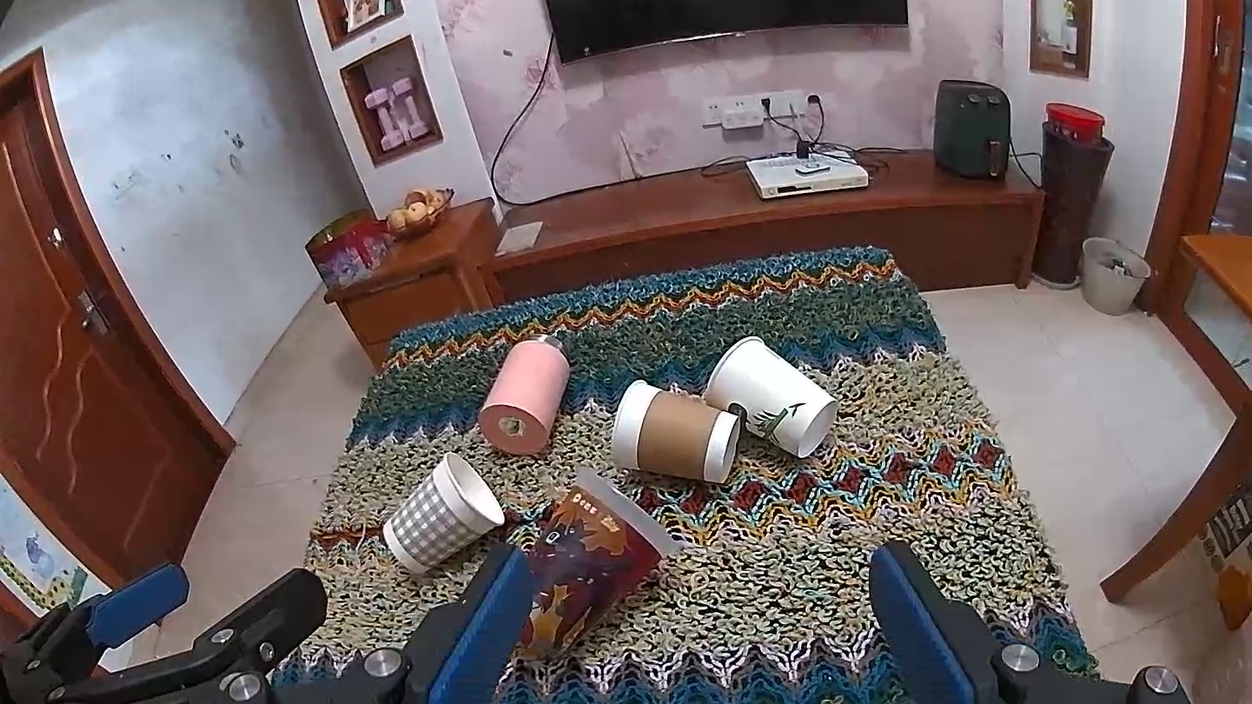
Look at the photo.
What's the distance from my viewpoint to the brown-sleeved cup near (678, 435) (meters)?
0.382m
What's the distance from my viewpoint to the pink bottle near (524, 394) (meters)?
0.437m
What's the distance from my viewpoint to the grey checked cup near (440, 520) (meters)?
0.358m
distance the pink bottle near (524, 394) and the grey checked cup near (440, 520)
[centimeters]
13.1cm
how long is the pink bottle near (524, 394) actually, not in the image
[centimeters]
11.2cm
